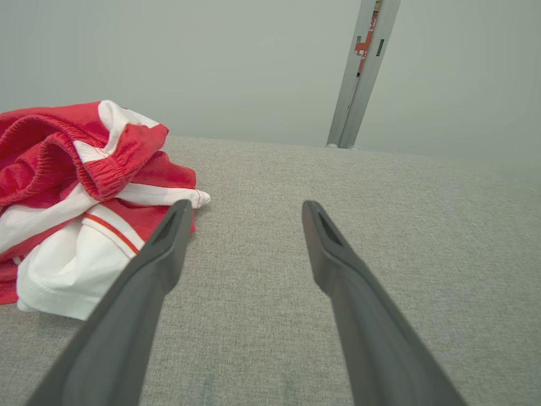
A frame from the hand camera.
point [534, 148] compared to point [32, 76], nearer: point [32, 76]
camera depth of point [275, 152]: 41.7 cm
point [260, 113] depth value: 68.6 cm
measured depth of point [238, 391]: 16.9 cm
3D distance between point [71, 306] and point [260, 113]: 60.9 cm
point [210, 238] depth value: 25.3 cm
point [71, 306] depth (from camera): 16.0 cm
